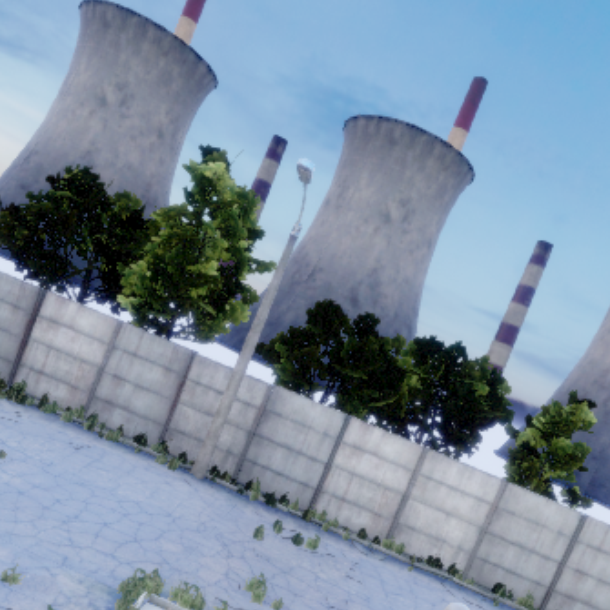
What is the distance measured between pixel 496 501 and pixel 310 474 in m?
6.49

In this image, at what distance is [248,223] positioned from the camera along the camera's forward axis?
24217 millimetres

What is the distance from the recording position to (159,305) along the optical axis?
21.5m

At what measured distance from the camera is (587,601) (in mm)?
18282

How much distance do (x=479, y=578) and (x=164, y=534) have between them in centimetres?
1151

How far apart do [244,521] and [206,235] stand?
40.5 ft

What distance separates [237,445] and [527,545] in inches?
417

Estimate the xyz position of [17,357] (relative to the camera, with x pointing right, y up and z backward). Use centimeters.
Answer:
(-1012, -203, -2116)

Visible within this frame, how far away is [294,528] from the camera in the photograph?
56.1ft

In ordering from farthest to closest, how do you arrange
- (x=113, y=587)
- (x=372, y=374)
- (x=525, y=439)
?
1. (x=525, y=439)
2. (x=372, y=374)
3. (x=113, y=587)

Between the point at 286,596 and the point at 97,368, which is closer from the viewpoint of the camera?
the point at 286,596

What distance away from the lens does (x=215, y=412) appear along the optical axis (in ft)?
62.7

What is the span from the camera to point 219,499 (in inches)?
690

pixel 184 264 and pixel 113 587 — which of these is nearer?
pixel 113 587

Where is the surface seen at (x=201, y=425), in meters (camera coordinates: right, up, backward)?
(-3.59, -4.32, -20.24)

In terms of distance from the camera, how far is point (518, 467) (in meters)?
23.5

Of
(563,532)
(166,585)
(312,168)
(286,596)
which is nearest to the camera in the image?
(166,585)

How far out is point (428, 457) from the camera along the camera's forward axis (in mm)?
19426

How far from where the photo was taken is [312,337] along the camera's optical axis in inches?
897

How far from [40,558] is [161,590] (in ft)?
7.40

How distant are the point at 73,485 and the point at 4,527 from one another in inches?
132

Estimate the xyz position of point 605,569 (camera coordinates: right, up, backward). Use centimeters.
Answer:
(1028, -904, -1829)
